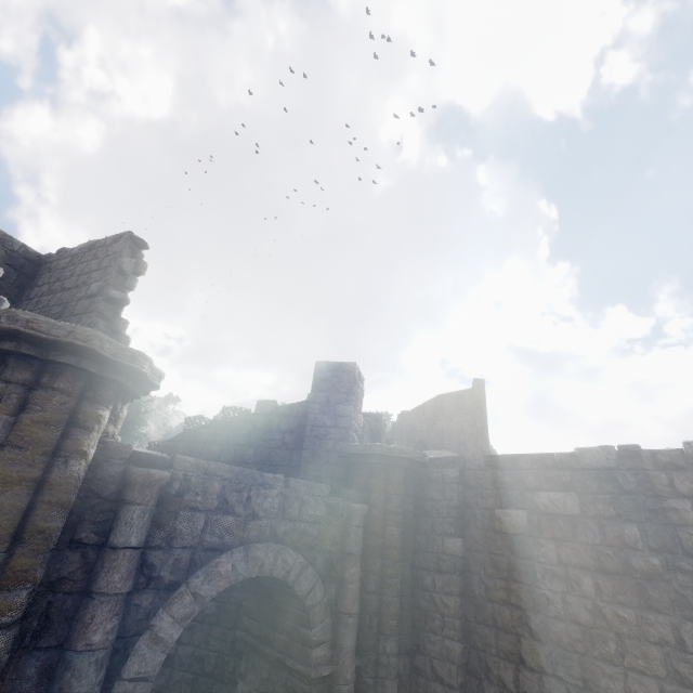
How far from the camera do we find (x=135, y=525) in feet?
14.8

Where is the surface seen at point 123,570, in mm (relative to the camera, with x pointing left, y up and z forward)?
(2777, -2790, 4324)

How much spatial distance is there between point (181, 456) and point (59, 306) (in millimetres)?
5685

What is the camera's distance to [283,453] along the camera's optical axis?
32.9ft

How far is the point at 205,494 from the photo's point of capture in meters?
5.45

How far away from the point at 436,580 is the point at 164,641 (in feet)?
17.4

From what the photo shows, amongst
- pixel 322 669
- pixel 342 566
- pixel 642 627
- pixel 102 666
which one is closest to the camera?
pixel 102 666

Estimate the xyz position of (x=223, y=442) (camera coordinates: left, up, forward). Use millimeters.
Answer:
(3771, -2941, 10633)

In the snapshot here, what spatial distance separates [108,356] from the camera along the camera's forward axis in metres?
4.32

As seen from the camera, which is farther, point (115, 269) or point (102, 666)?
point (115, 269)

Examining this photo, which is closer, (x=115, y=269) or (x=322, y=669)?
(x=322, y=669)

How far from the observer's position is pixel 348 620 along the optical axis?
21.8 feet

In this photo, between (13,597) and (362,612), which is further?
(362,612)

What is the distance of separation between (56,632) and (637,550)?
323 inches

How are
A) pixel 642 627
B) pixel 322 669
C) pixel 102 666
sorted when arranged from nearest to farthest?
1. pixel 102 666
2. pixel 642 627
3. pixel 322 669

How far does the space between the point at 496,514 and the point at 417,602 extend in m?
2.59

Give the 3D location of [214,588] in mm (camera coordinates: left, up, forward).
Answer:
(1999, -3678, 5266)

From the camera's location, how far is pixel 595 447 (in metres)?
6.48

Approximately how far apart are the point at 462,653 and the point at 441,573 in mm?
1307

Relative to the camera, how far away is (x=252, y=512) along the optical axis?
5.99 m

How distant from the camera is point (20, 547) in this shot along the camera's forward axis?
3615 mm

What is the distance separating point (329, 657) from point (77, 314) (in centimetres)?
858

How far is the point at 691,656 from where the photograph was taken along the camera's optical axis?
190 inches
